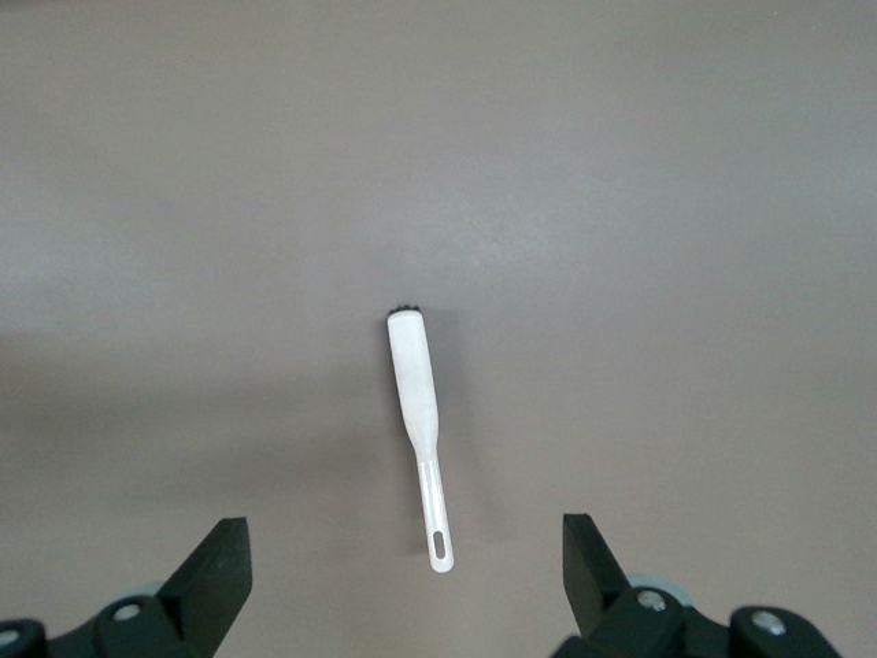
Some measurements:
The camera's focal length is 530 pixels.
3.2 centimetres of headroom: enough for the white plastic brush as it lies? no
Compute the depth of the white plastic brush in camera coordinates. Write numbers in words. fifty-eight centimetres
